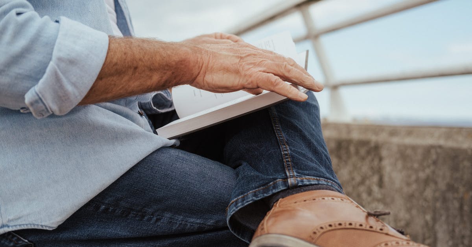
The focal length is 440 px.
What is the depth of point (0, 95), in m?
0.479
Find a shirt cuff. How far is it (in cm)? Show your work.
Pixel: (69, 70)
Endpoints: (40, 117), (92, 29)
Apparent size = √((92 − 40)² + (117 − 29)²) = 102 px
True size ≈ 11.2 cm
Depth = focal length × true size / apparent size = 440 × 11.2 / 102 = 48.3 cm
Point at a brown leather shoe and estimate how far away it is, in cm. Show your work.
Pixel: (324, 224)
Endpoints: (263, 220), (424, 245)
Apparent size = √((424 − 263)² + (245 − 220)²) = 163 px
True size ≈ 18.5 cm
Depth = focal length × true size / apparent size = 440 × 18.5 / 163 = 49.9 cm
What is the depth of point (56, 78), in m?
0.474
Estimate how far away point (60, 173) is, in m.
0.547
